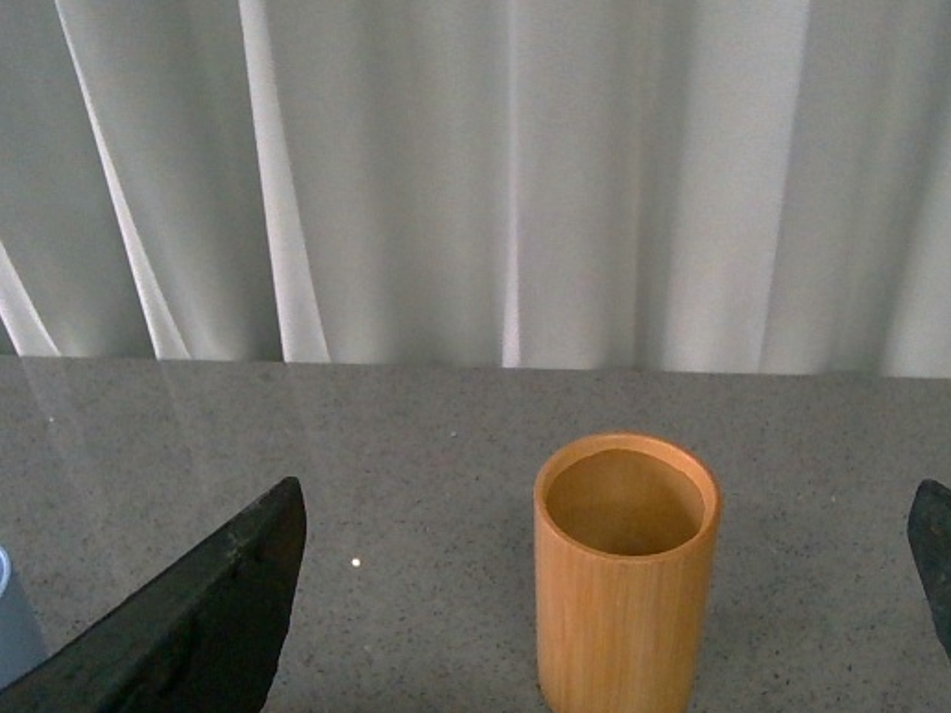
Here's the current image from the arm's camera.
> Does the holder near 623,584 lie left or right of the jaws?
right
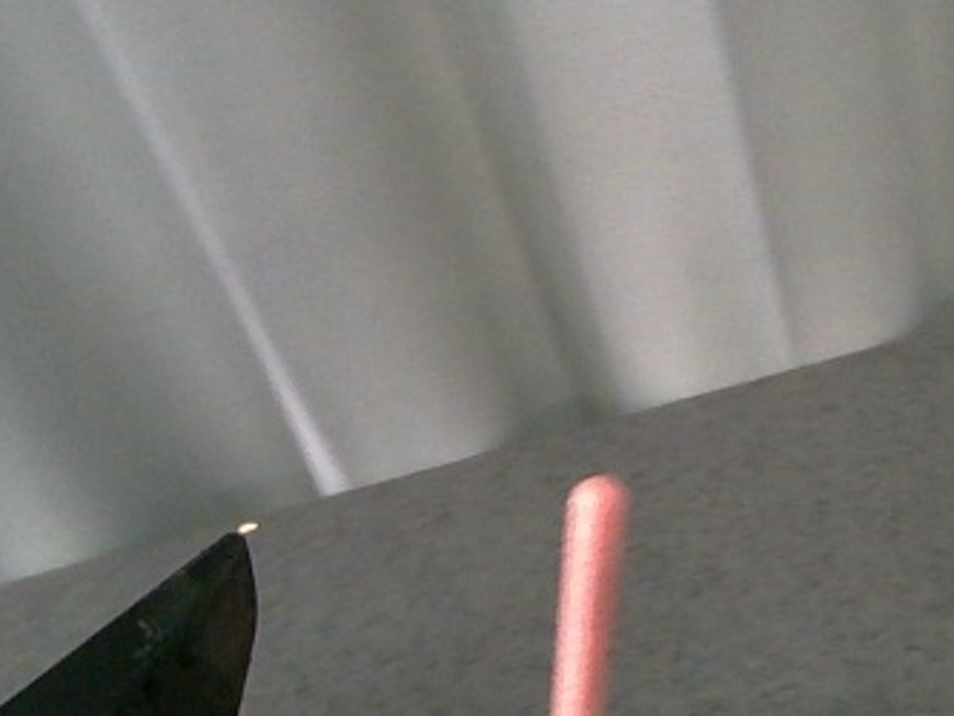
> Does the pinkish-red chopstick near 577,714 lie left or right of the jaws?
left
